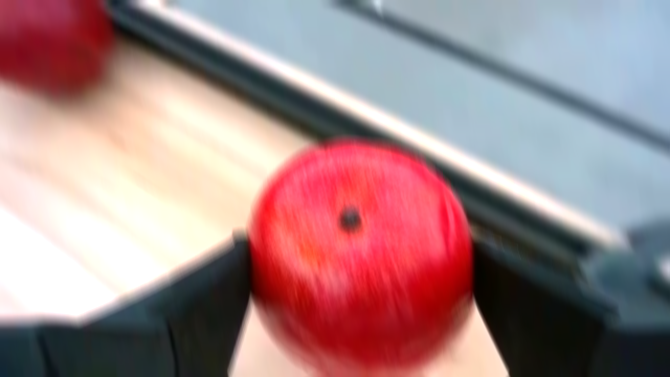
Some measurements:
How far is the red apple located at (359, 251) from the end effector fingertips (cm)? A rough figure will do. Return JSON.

{"answer_cm": 2}

